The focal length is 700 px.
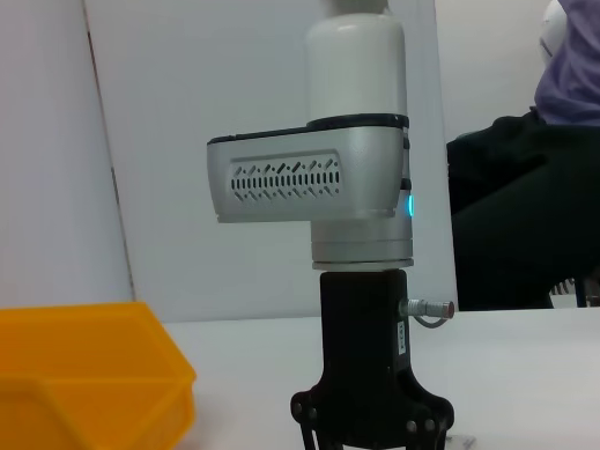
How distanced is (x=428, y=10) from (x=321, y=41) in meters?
0.426

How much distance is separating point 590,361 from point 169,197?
1.616ft

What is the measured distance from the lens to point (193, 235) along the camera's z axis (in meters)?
0.858

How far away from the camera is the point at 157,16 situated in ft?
2.661

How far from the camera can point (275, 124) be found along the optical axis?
811mm

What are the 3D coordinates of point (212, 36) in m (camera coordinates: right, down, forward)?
(-0.100, -0.215, 0.804)

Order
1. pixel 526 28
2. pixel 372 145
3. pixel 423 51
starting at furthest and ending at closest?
pixel 526 28 > pixel 423 51 > pixel 372 145

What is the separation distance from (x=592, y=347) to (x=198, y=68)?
1.663ft

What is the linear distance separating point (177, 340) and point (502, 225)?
47.7cm

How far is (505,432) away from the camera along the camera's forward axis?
0.526m

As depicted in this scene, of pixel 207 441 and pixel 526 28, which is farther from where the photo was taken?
pixel 526 28

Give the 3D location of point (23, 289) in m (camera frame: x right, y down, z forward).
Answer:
(-0.273, 0.064, 0.687)

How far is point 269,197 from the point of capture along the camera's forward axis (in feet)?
1.192

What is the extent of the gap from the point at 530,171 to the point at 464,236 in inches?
6.10

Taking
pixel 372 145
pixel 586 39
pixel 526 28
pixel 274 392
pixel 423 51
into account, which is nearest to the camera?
pixel 372 145

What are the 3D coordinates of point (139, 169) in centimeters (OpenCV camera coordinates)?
(-19.7, -6.8, 85.4)

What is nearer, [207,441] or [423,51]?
[207,441]

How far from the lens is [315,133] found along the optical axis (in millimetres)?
353

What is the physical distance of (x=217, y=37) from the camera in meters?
0.803

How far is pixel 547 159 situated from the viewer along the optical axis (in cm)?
105.7

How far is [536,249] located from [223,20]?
0.523m

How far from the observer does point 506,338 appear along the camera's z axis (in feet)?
2.308

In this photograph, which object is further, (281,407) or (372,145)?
(281,407)
